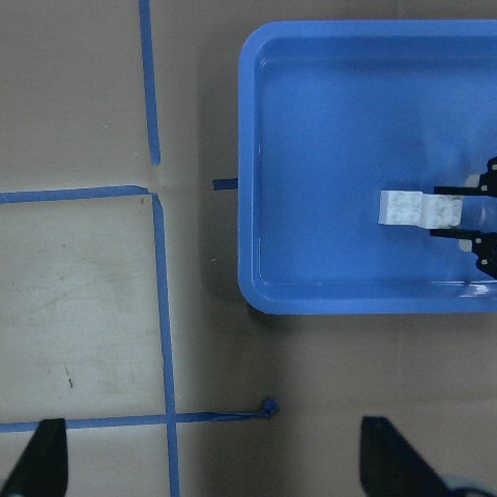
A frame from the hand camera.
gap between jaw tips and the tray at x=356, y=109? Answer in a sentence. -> From the end effector fingertips to the tray at x=356, y=109 it is 38.9 cm.
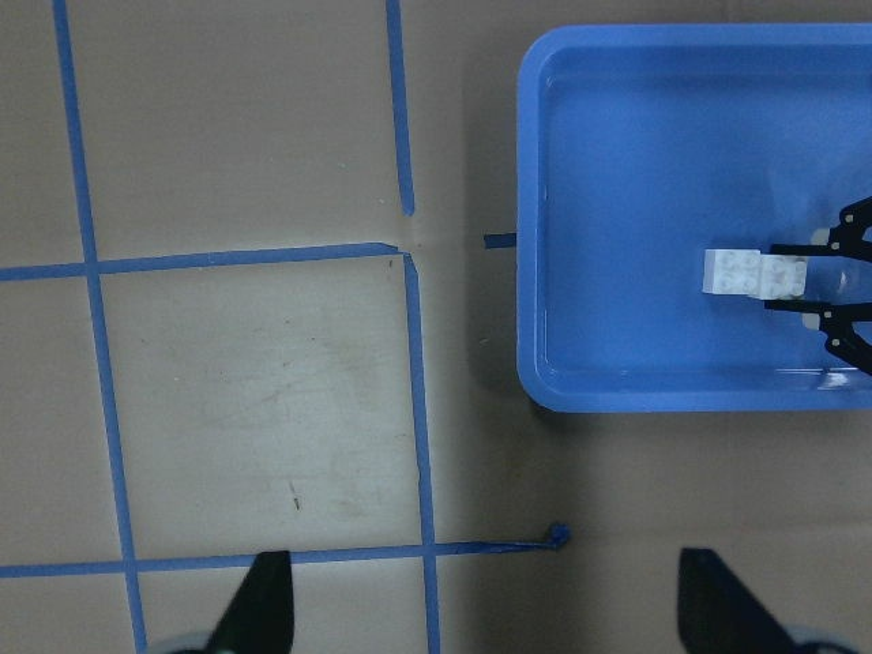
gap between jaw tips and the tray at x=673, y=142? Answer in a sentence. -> From the end effector fingertips to the tray at x=673, y=142 it is 38.9 cm.
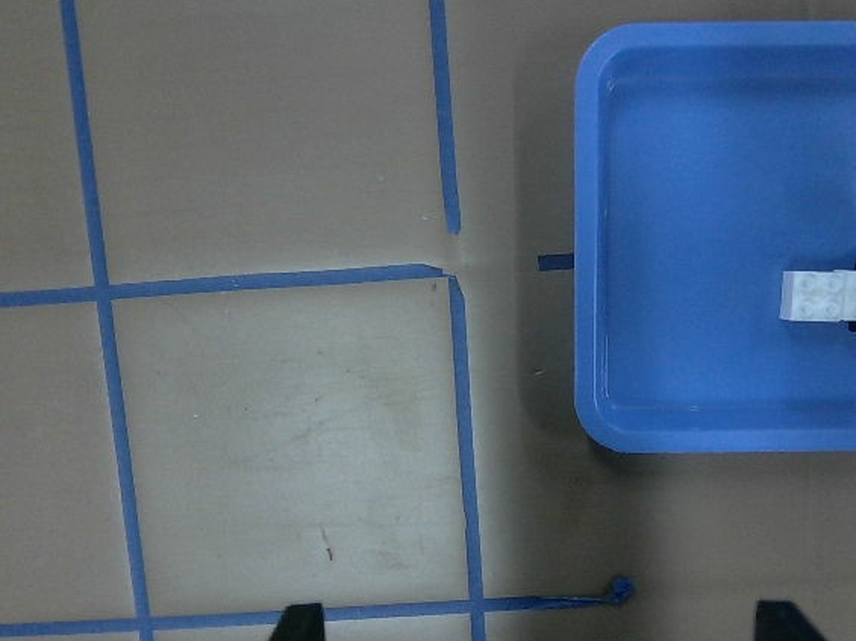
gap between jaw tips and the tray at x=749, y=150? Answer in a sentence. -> From the end effector fingertips to the tray at x=749, y=150 it is 39.0 cm.
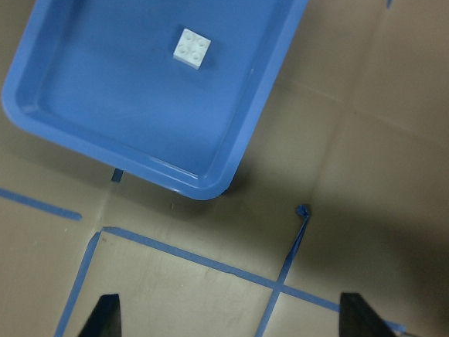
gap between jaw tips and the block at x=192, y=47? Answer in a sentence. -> From the end effector fingertips to the block at x=192, y=47 it is 30.9 cm.
